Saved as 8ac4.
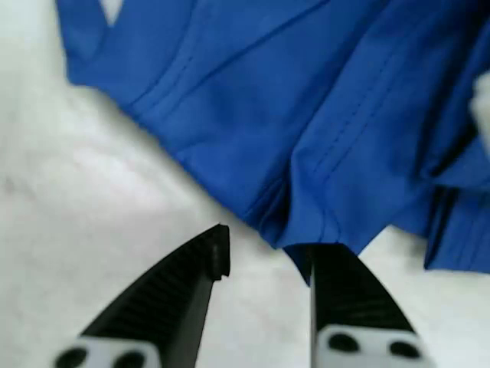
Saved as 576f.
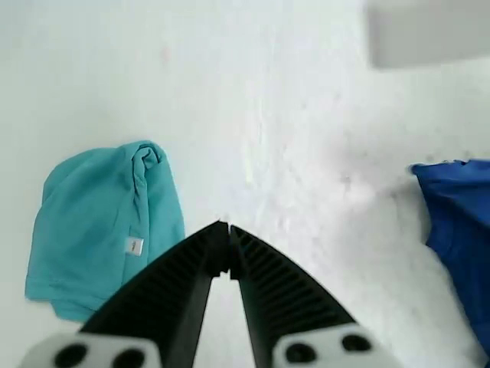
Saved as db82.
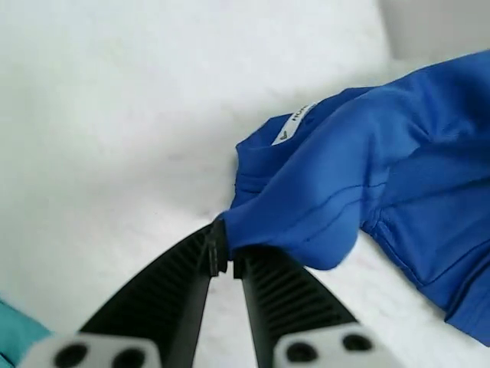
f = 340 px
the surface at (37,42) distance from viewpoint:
21.3 cm
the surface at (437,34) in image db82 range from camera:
18.6 cm
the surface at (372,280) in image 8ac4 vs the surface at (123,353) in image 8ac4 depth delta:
2.5 cm
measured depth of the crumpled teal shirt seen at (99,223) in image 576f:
30.7 cm
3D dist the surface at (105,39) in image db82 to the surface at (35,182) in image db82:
10.5 cm
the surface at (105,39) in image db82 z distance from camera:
20.8 cm
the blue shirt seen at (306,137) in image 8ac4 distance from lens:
12.3 cm
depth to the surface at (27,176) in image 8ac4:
13.9 cm
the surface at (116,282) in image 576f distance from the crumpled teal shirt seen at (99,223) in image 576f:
5.4 cm
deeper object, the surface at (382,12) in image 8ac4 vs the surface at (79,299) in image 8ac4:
the surface at (79,299) in image 8ac4
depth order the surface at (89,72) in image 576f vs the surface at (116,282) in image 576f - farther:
the surface at (89,72) in image 576f
